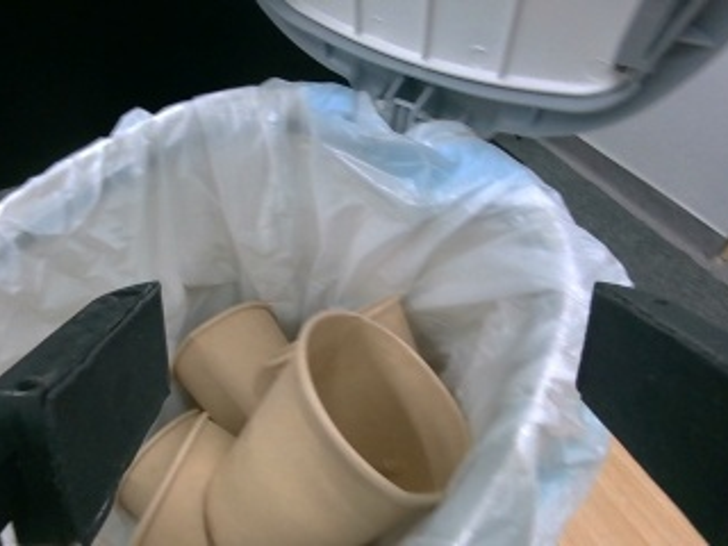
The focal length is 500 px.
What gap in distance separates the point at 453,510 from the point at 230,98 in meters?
0.19

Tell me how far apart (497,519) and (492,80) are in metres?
0.15

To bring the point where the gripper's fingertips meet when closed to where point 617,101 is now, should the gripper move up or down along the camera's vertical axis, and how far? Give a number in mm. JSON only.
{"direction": "up", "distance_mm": 65}

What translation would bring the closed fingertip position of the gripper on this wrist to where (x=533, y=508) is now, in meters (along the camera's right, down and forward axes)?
(0.040, 0.049, 0.010)

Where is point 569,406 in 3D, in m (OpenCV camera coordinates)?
(0.058, 0.037, 0.143)

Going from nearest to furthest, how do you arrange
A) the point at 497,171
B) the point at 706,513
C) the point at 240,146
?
1. the point at 706,513
2. the point at 497,171
3. the point at 240,146

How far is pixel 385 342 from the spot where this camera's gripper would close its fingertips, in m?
0.09

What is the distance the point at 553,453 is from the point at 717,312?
1.39m

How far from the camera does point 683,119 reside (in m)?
1.35

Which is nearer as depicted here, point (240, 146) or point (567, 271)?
point (567, 271)

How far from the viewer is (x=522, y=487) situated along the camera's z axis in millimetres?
120

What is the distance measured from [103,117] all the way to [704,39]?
1.37 m

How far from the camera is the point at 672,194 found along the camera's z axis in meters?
1.45

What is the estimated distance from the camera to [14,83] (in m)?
1.07

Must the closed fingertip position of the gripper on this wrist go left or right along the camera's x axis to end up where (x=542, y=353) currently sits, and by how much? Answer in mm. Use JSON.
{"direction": "right", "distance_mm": 49}

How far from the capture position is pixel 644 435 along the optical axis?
0.265ft

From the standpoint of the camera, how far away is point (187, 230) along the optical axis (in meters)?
0.24

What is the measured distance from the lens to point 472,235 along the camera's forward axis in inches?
7.94

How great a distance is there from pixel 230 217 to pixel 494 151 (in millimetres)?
134

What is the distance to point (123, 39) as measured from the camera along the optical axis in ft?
3.64

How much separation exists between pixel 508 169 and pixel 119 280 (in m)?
0.17

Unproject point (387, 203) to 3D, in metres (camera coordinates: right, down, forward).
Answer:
(0.010, -0.030, 0.216)

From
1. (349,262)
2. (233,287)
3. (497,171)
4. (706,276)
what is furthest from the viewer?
(706,276)

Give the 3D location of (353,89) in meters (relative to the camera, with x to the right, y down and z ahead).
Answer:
(-0.005, -0.085, 0.228)

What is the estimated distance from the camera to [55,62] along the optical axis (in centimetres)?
108.2

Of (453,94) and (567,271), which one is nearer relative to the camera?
(567,271)

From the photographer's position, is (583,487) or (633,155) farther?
(633,155)
